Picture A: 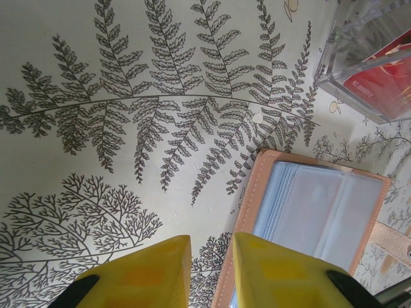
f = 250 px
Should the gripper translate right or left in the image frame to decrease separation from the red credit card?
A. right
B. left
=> A. right
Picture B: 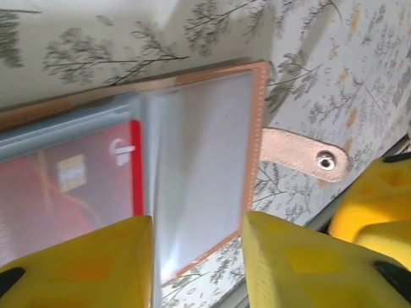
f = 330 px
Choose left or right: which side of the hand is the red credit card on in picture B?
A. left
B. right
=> A. left
